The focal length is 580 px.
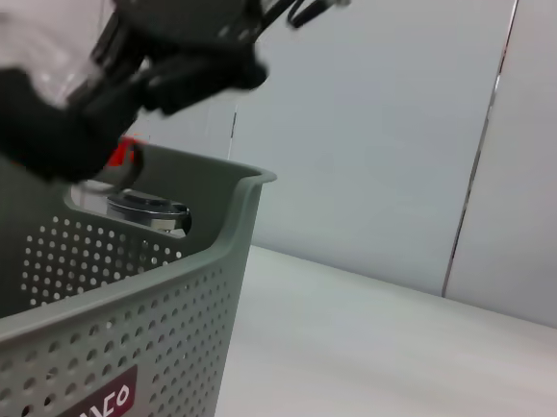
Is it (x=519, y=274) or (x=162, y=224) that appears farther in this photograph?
(x=519, y=274)

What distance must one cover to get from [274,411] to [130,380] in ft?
0.75

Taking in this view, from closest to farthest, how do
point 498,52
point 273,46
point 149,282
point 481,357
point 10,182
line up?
1. point 149,282
2. point 10,182
3. point 481,357
4. point 498,52
5. point 273,46

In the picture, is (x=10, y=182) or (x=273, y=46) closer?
(x=10, y=182)

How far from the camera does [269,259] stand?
34.87 inches

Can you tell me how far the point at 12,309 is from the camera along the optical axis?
18.25 inches

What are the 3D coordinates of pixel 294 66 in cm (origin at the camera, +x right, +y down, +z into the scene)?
(2.5, -22.1, 91.9)

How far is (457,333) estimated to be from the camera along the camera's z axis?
713 millimetres

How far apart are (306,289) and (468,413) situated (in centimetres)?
29.7

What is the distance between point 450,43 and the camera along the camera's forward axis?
0.84 m

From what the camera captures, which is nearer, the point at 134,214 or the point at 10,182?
the point at 10,182

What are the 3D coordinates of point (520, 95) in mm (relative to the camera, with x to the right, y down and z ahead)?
(328, -153, 811)

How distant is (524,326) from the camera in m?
0.79

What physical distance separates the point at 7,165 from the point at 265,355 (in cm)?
27.9

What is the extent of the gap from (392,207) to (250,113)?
27.3 cm

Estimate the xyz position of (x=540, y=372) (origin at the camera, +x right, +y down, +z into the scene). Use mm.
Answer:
(281, 177, 641)

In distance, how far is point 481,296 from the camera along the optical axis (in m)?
0.85

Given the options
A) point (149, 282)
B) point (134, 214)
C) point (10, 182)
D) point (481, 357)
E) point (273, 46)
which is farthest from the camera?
point (273, 46)

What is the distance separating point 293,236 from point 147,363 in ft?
2.26

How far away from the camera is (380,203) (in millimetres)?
892

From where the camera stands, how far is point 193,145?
3.173ft

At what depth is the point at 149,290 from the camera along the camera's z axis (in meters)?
0.24

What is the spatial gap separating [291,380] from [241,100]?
0.55 metres
